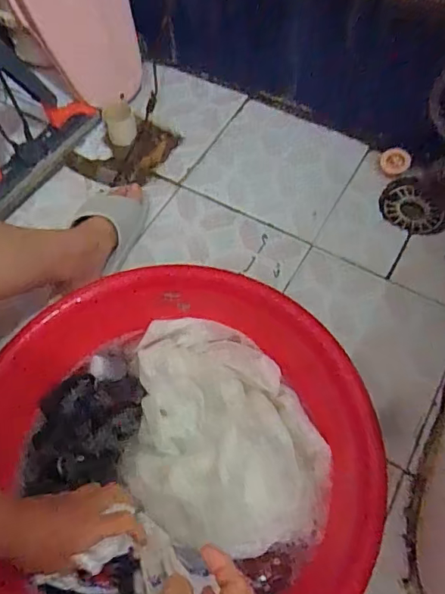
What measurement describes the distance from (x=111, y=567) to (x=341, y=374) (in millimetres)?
309

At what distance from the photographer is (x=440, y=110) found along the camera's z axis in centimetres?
73.6

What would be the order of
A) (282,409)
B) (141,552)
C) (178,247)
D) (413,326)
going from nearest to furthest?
(141,552)
(282,409)
(413,326)
(178,247)

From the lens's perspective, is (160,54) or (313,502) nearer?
(313,502)

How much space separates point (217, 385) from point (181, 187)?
395mm

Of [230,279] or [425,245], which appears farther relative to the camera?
[425,245]

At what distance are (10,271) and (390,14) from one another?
24.37 inches

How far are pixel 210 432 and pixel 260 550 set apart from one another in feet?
0.415

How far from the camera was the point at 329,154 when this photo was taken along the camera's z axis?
0.835m

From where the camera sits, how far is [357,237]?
29.99 inches

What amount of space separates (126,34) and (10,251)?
0.505m

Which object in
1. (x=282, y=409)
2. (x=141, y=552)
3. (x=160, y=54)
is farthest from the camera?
(x=160, y=54)

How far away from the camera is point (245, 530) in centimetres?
49.0

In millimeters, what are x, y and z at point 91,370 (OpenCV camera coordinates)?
(-160, 89, 587)

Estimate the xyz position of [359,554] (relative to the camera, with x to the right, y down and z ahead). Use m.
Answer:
(0.124, 0.233, 0.435)

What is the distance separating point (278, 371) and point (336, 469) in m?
0.127

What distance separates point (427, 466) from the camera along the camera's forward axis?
588mm

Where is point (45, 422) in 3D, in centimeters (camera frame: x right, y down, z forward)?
(-20.4, 14.4, 55.2)

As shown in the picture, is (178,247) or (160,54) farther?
(160,54)

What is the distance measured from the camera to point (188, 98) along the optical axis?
0.910m

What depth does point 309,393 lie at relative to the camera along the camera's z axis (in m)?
0.544

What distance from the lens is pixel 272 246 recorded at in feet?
2.472

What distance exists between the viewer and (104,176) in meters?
0.825
